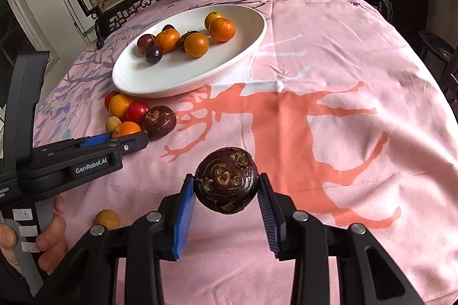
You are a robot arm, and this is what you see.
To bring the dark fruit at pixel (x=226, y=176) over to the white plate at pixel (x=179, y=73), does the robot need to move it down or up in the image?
up
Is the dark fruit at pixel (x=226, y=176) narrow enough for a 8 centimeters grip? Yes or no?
Yes
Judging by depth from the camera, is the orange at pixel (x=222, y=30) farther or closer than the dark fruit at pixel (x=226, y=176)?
farther
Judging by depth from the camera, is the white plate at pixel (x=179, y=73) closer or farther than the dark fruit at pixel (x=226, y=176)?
farther
